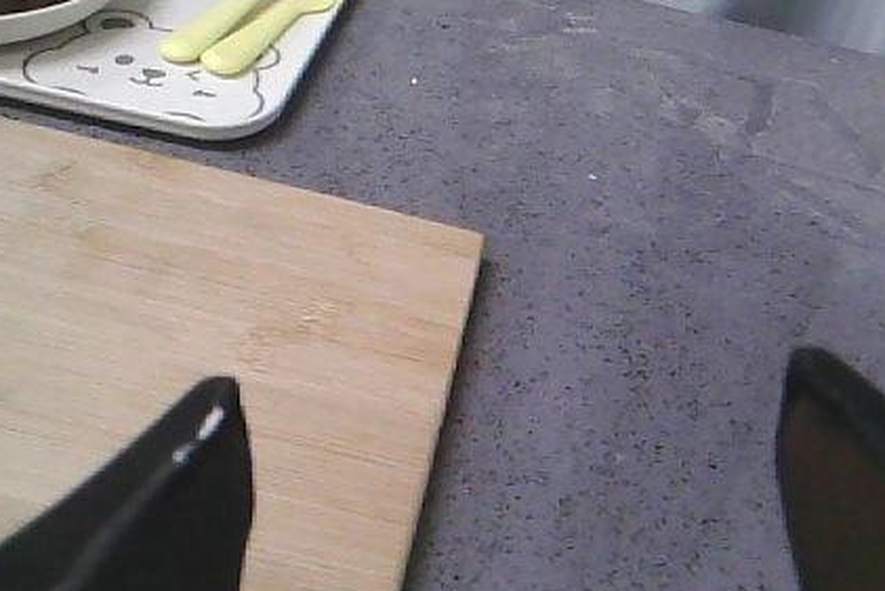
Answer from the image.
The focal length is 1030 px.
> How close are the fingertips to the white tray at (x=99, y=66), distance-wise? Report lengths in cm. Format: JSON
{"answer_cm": 44.9}
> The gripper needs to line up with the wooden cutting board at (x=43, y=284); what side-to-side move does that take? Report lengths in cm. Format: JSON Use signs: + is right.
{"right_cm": -16.5}
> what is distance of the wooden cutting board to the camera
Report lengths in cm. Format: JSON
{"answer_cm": 36.4}
